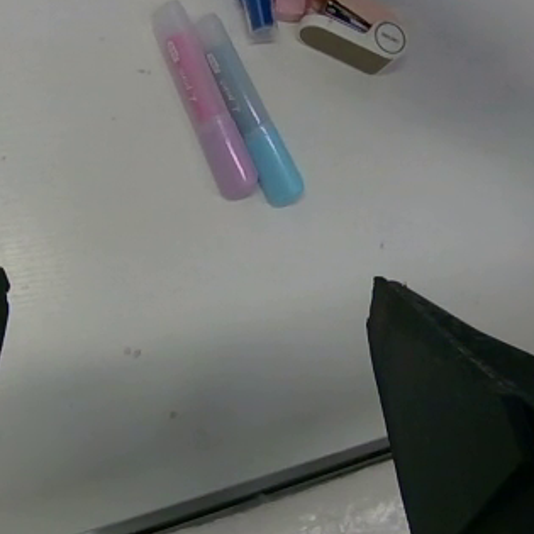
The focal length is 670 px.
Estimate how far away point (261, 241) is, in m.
0.387
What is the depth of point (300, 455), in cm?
37.2
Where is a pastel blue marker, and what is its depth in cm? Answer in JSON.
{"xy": [250, 116], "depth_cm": 38.1}
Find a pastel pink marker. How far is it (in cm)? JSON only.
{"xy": [199, 99], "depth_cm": 37.7}
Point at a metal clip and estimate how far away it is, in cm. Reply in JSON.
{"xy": [355, 31], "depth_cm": 39.9}
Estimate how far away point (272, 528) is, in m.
0.356
